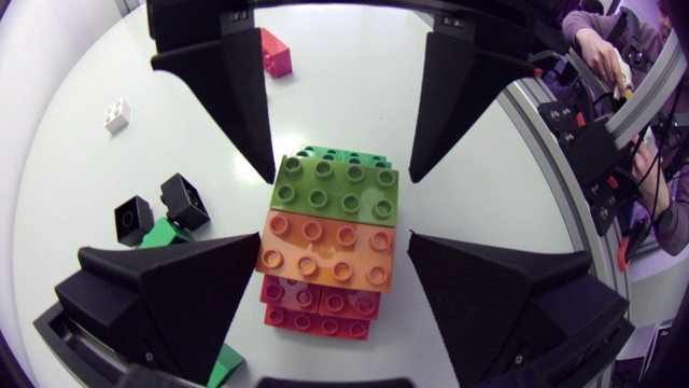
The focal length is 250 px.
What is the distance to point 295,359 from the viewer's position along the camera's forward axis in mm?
128

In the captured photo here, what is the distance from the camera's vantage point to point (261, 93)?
10.6cm

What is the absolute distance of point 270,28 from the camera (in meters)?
0.29

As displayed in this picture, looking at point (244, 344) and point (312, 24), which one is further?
point (312, 24)

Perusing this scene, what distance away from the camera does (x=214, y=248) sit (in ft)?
0.23

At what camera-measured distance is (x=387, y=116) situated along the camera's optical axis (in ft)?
0.71

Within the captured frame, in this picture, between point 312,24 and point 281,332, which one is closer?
point 281,332

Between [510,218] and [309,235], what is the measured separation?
0.18 meters

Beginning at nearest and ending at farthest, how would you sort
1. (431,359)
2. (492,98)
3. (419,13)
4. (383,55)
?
(492,98) < (431,359) < (383,55) < (419,13)

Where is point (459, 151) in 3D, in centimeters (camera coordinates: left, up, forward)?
(-11.5, 2.2, 20.2)

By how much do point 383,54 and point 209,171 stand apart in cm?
22.8

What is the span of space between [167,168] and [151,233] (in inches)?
3.06

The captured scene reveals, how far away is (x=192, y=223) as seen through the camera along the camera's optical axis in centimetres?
15.7

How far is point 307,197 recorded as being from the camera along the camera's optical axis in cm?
11.7

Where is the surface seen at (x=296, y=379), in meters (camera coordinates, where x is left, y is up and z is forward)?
(0.024, -0.137, 0.120)

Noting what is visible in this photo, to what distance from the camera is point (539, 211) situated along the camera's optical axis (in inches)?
6.92

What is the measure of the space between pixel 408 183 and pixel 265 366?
173mm
